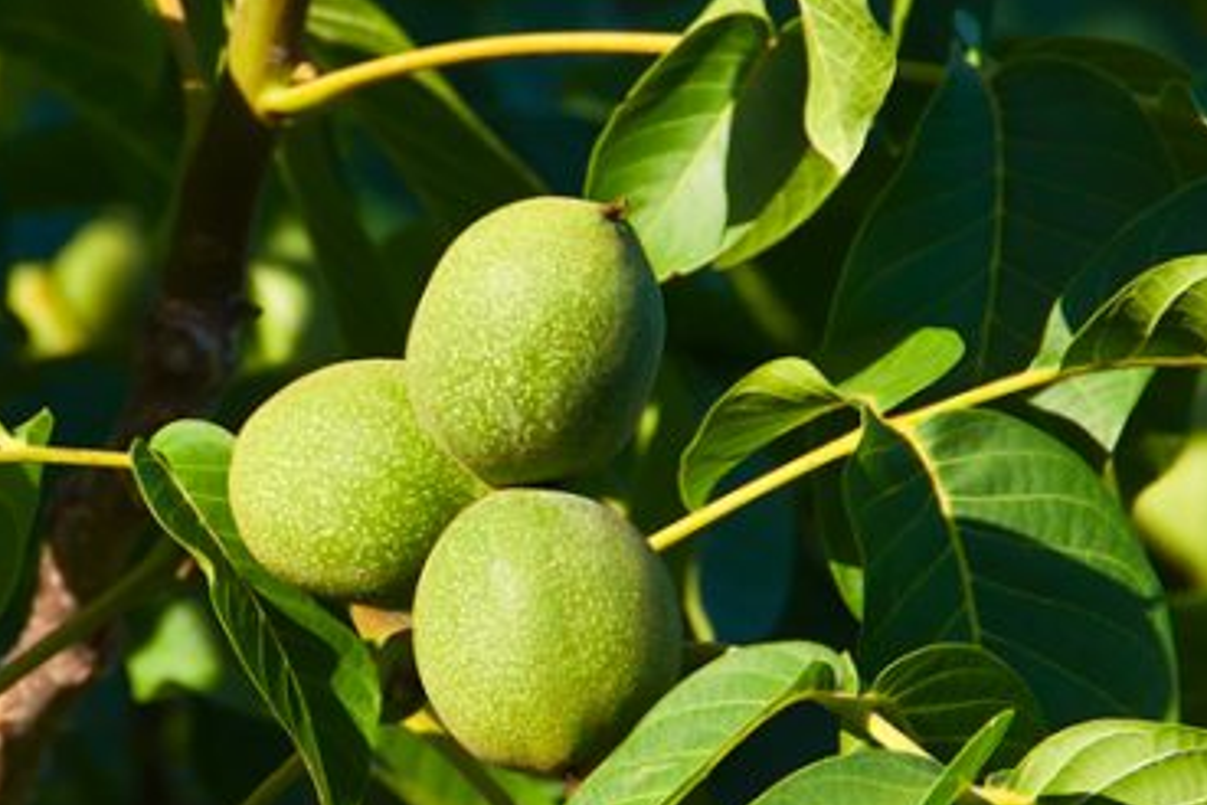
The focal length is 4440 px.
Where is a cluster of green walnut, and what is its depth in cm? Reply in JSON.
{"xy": [485, 485], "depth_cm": 72.0}
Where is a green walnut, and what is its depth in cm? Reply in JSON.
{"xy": [544, 629], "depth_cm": 67.6}
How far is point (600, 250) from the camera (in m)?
0.704
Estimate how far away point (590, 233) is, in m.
0.705
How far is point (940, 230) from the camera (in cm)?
76.3
